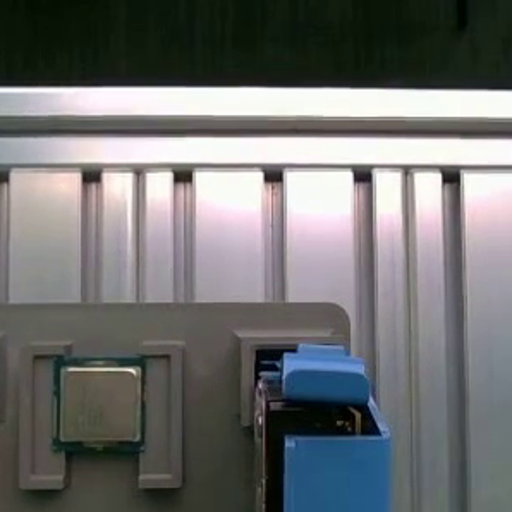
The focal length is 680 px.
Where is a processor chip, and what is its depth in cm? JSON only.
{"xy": [98, 390], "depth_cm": 27.2}
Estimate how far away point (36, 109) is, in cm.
29.5
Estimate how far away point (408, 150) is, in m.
0.304
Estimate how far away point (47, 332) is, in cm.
28.3
